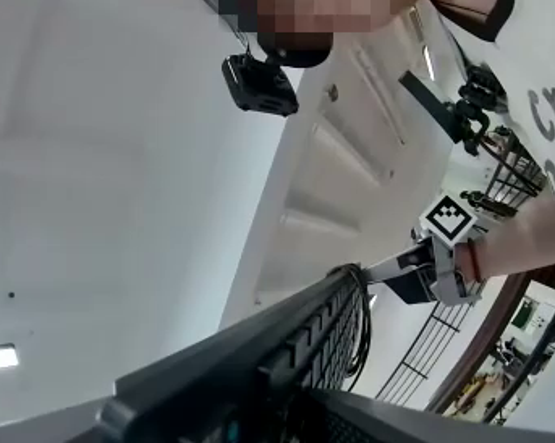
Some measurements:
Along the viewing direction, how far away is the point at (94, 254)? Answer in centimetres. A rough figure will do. Maybe 207cm.
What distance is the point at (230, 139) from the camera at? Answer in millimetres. Close to 1618mm.
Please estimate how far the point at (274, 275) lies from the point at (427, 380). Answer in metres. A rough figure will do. Looks like 4.80m.
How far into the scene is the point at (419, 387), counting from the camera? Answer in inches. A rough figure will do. It's 193in away.
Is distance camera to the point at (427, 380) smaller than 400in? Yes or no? Yes
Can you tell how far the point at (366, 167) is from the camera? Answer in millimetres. Looks like 5732mm.
